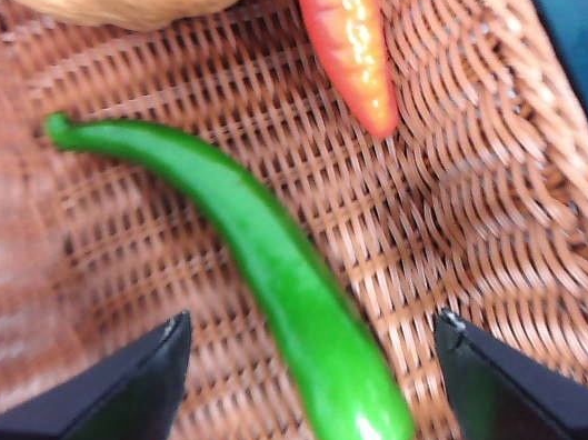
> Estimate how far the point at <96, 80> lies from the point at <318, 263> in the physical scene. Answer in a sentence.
It comes to 11.7cm.
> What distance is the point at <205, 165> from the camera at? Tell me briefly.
Depth: 17.2cm.
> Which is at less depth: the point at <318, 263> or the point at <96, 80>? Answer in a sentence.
That's the point at <318, 263>.
